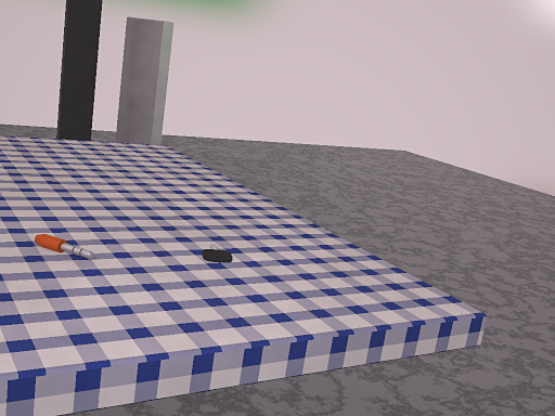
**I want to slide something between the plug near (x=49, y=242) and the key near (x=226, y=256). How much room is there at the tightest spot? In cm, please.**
9.6 cm

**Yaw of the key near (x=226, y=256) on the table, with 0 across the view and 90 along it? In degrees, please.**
78°

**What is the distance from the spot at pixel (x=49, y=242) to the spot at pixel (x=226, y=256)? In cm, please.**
14.9 cm

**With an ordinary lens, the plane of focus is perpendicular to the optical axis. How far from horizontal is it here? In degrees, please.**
76°

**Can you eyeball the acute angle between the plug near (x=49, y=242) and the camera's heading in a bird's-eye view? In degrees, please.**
69°

